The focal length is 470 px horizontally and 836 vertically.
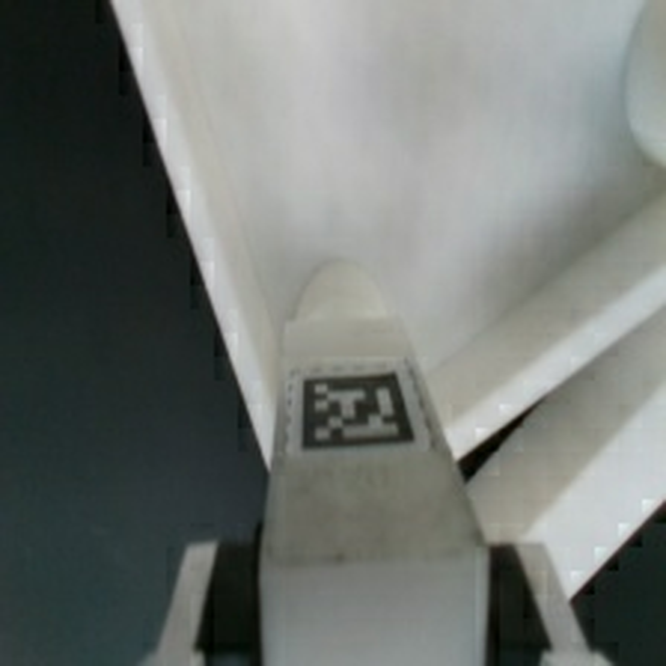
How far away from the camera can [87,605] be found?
183 millimetres

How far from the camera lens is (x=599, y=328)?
141 millimetres

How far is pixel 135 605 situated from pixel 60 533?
31 millimetres

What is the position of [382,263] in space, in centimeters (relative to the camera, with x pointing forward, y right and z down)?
(15.7, 1.5, -1.2)

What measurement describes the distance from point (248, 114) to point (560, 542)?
0.123 m

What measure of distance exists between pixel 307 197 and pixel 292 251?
0.44 inches

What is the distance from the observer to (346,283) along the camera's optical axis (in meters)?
0.156

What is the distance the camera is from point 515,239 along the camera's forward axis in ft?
0.511

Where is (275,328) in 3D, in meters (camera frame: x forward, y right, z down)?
(0.160, -0.021, 0.000)

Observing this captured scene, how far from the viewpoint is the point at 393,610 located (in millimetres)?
65

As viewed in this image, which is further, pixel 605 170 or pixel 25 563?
pixel 25 563

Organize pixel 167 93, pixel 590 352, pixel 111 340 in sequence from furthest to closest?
pixel 111 340, pixel 590 352, pixel 167 93

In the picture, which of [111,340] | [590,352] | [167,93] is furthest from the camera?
[111,340]

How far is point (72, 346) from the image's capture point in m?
0.163

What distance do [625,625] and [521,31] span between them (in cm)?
13.6

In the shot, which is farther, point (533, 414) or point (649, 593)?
point (649, 593)

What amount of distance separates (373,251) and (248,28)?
0.055 meters

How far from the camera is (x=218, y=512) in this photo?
175 millimetres

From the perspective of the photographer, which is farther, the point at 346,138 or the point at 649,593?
the point at 649,593

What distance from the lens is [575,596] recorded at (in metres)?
0.182

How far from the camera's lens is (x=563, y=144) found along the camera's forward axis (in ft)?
0.494

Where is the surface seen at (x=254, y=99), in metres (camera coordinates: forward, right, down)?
(0.147, -0.026, -0.040)

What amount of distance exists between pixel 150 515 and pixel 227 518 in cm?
2.9
